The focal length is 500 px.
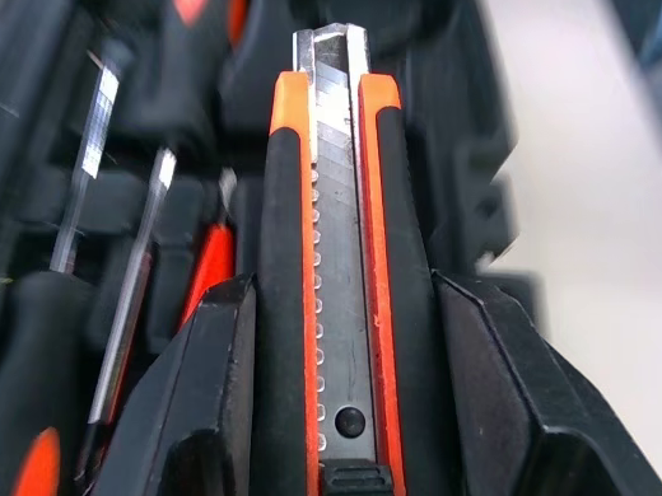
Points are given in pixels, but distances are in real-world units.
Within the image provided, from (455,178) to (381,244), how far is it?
48 millimetres

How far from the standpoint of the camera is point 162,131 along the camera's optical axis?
0.478 ft

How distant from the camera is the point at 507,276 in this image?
12.2 cm

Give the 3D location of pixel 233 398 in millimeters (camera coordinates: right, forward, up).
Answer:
(-12, 62, -19)

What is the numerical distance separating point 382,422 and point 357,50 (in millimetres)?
90

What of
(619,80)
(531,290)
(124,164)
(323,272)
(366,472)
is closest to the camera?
(366,472)

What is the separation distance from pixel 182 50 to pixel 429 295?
0.383ft

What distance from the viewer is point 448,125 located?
0.475 ft

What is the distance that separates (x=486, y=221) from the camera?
0.421 feet

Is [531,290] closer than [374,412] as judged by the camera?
No

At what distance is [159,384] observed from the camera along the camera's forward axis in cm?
6.2

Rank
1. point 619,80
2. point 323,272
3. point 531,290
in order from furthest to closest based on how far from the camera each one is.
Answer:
point 619,80, point 531,290, point 323,272

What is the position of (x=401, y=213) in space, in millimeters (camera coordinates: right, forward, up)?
(14, 99, 7)

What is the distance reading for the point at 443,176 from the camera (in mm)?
138

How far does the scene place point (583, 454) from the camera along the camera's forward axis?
57 millimetres

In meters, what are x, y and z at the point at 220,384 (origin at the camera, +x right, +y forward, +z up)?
(-0.014, 0.061, -0.017)

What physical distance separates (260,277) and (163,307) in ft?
0.145

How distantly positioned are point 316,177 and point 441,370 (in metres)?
0.047

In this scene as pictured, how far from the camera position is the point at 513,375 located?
0.063 m

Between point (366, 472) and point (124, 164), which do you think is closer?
point (366, 472)

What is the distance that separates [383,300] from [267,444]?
32 millimetres

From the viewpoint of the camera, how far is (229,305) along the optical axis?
0.077 metres
